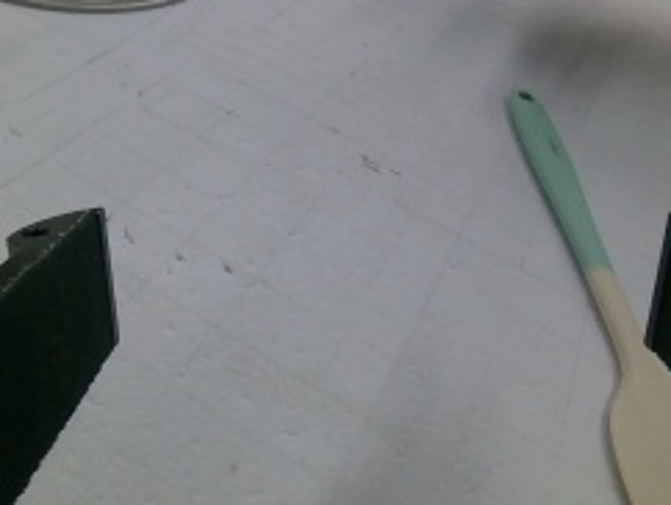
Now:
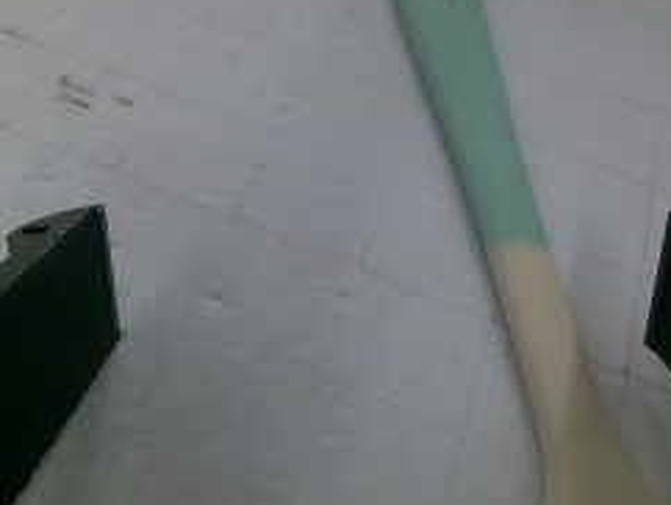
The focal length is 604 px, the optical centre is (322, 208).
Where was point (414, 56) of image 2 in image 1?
[536, 182]
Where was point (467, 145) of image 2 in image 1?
[572, 223]
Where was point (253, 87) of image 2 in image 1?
[458, 180]
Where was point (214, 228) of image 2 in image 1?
[449, 237]
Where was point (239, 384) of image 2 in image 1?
[471, 305]
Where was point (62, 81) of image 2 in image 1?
[362, 157]
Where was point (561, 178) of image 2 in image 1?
[616, 252]
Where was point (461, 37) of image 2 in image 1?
[564, 175]
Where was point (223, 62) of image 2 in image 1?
[441, 165]
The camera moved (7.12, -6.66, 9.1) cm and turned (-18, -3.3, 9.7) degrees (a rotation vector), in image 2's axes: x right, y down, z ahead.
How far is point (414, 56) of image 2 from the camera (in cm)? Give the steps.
Match in image 1: (536, 182)
Lens distortion: small
Corrected for the turn = (536, 182) rotated by (18, 3.3, -9.7) degrees = (569, -64)
Disparity in x = 569 - 414 = 155 px
Pixels from centre = 569 - 322 = 247 px
Depth = (focal length × move right - pixels from centre × move ahead) / disparity = (604 × 7.12 - 247 × 9.1) / 155 = (4300.48 - 2247.7) / 155 = 2052.78 / 155 = 13.2 cm
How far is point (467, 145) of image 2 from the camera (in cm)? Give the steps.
Match in image 1: (572, 223)
Lens distortion: small
Corrected for the turn = (572, 223) rotated by (18, 3.3, -9.7) degrees = (611, -24)
Disparity in y = -24 - 145 = -169 px
Pixels from centre = -24 - 208 = -232 px
Depth = (focal length × move down - pixels from centre × move ahead) / disparity = (604 × (-6.66) - (-232) × 9.1) / (-169) = (-4022.64 - (-2111.2)) / (-169) = -1911.44 / (-169) = 11.3 cm
